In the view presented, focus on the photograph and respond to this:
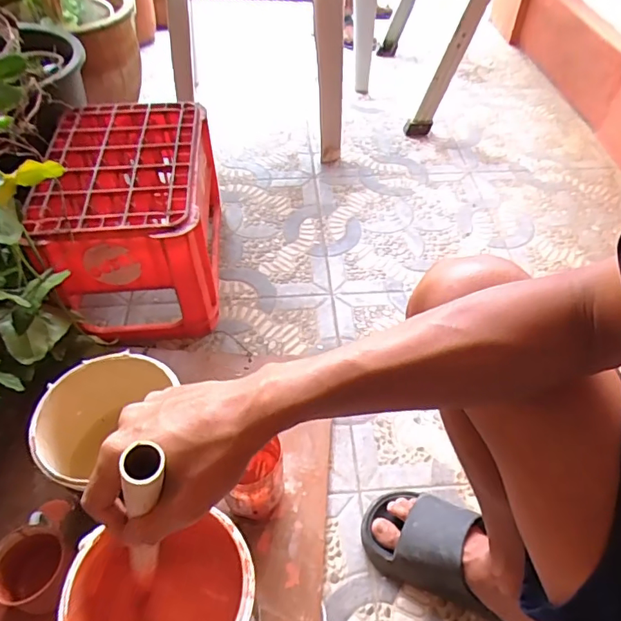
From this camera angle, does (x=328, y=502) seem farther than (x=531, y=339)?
Yes

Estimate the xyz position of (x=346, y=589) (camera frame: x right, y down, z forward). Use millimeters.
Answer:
(47, 370, 673)

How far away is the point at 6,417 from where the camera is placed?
31.80 inches

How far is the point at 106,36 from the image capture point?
3.731ft

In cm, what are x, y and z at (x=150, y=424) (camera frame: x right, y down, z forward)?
(-9.5, 6.8, 30.1)

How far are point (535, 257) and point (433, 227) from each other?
0.732ft

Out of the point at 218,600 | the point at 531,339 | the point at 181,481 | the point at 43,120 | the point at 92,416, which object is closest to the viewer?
the point at 181,481

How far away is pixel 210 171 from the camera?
104.3 centimetres

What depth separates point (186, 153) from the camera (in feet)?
2.86

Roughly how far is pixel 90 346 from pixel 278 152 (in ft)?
2.40

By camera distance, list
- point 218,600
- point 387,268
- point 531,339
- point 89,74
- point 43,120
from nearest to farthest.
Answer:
1. point 531,339
2. point 218,600
3. point 43,120
4. point 387,268
5. point 89,74

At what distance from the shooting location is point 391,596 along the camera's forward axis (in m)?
0.66

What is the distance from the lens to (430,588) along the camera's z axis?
656 mm

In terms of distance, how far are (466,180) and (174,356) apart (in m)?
0.82

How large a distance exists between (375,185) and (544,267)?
0.43 meters

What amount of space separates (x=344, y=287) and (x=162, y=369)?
451 mm

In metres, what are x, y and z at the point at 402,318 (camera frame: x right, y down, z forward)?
(0.174, 0.015, 0.966)

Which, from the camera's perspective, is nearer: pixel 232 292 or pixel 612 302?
pixel 612 302

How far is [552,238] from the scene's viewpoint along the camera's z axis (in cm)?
111.5

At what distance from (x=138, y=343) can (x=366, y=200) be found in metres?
0.61

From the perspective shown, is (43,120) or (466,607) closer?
(466,607)

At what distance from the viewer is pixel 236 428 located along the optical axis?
11.40 inches

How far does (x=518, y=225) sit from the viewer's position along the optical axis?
3.754ft
